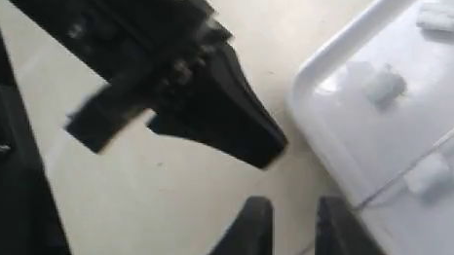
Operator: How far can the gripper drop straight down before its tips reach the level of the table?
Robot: Roughly 205 mm.
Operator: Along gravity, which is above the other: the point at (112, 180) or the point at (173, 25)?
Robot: The point at (173, 25).
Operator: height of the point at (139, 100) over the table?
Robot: Roughly 158 mm.
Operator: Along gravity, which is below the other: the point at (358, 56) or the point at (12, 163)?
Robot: The point at (358, 56).
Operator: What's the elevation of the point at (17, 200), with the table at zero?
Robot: Roughly 21 mm.
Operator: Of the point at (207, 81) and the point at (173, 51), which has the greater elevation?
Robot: The point at (173, 51).
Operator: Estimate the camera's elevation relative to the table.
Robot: Roughly 317 mm.
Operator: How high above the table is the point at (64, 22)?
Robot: Roughly 185 mm.
